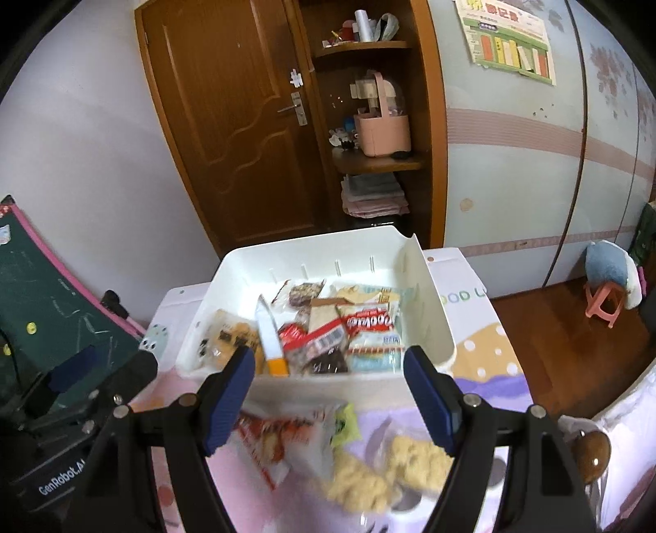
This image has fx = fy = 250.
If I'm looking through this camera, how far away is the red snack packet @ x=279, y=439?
Estimated at 19.9 cm.
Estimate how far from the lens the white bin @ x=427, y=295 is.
The white bin @ x=427, y=295 sits about 29.9 cm away.
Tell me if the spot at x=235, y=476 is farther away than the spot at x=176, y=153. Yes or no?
no
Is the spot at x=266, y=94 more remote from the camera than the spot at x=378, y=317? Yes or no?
yes
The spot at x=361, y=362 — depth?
Somewhere near 27.3 cm.
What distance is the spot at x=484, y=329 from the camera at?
Looks like 30.8 cm.
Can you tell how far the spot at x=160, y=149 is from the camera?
The camera is 104.5 cm from the spot at x=160, y=149.
